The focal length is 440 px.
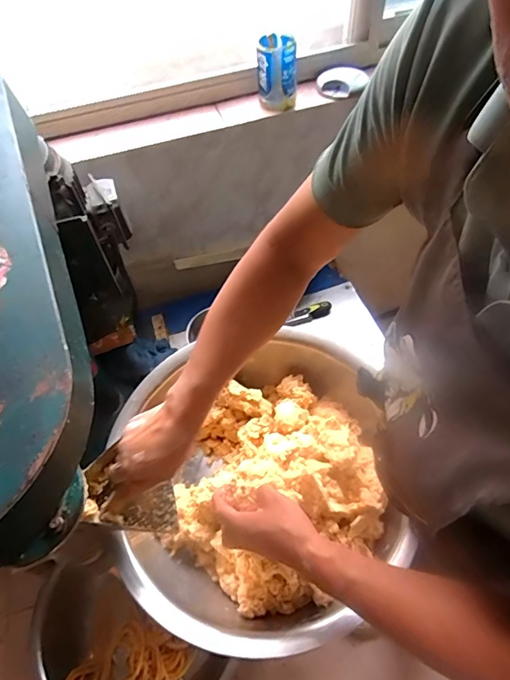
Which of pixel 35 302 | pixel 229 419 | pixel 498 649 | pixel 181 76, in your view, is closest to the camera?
pixel 498 649

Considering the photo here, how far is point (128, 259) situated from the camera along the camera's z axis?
1.113 m

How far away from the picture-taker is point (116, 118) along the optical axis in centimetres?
97.6

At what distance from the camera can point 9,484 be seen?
323mm

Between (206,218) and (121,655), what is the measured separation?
117.2 centimetres

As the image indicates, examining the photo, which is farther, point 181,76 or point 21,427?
point 181,76

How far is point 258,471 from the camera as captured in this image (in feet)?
2.095

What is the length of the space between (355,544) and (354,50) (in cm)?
107.7

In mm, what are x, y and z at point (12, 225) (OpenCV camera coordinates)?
(-266, -126, 479)

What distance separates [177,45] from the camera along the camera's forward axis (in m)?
0.964

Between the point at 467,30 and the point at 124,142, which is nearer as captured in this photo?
the point at 467,30

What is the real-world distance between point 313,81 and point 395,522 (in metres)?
0.964

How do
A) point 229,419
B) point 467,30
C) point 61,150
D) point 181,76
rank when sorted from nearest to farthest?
point 467,30, point 229,419, point 61,150, point 181,76

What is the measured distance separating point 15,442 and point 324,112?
957 millimetres

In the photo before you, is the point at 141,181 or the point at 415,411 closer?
the point at 415,411

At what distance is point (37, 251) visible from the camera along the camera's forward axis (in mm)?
463

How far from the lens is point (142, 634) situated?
116.1 cm

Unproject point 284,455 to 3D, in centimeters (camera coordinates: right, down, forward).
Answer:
(4.4, 17.0, 64.5)

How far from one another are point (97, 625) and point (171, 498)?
1187 mm

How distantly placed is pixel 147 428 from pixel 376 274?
0.885m

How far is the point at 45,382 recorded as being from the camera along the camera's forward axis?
371 mm

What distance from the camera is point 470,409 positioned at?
330 millimetres

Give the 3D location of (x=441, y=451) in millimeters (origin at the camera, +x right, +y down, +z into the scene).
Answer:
(150, 90, 352)
